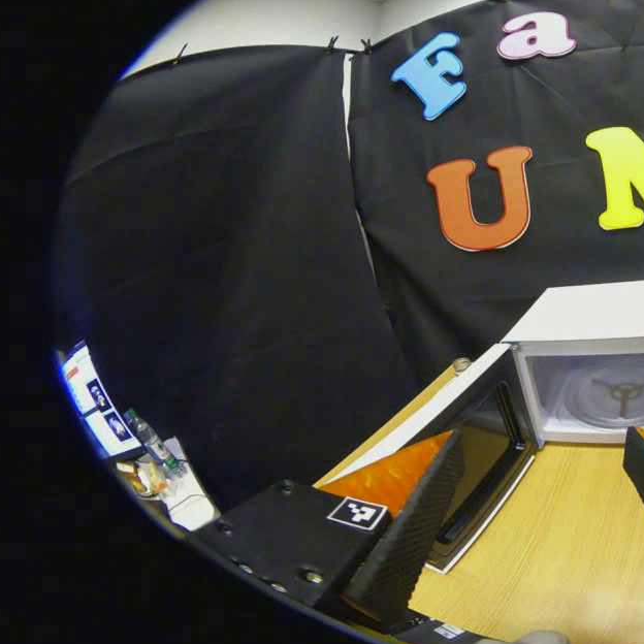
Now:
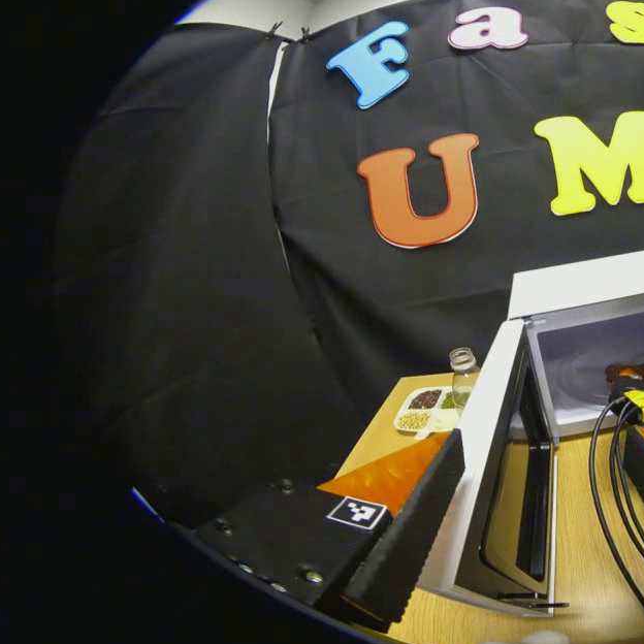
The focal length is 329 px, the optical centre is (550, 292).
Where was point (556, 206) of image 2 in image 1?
[604, 221]
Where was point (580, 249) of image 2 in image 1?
[629, 264]
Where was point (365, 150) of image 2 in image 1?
[433, 159]
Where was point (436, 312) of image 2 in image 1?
[491, 309]
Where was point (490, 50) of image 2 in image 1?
[539, 58]
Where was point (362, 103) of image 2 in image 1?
[428, 115]
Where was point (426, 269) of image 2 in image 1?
[485, 271]
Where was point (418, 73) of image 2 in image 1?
[474, 85]
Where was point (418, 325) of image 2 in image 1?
[476, 319]
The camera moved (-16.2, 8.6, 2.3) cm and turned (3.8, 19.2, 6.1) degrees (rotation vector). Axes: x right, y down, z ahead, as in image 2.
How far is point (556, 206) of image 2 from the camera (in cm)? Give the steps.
Match in image 1: (604, 221)
Lens distortion: too large to triangulate
Estimated depth ≈ 77.0 cm
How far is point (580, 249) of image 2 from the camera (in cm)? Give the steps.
Match in image 1: (629, 264)
Lens distortion: too large to triangulate
Estimated depth ≈ 79.6 cm
